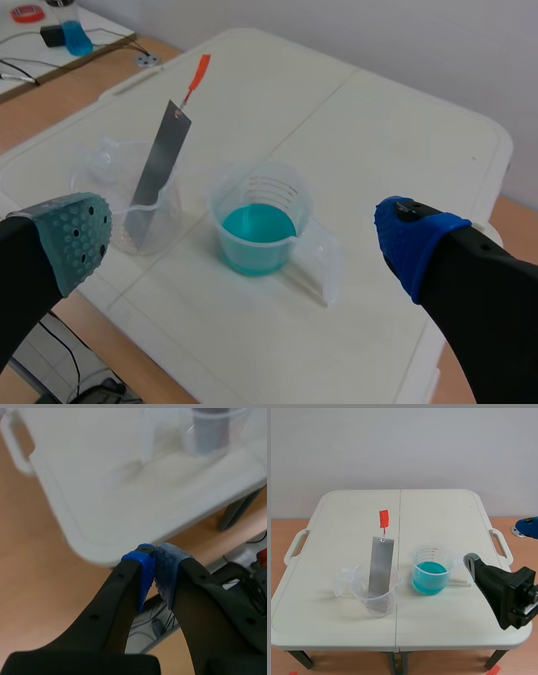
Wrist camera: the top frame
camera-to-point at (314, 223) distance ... 0.283 m.
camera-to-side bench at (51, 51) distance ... 0.949 m.
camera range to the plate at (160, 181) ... 0.308 m.
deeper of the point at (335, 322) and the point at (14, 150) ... The point at (14, 150).
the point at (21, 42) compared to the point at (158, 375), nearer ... The point at (158, 375).
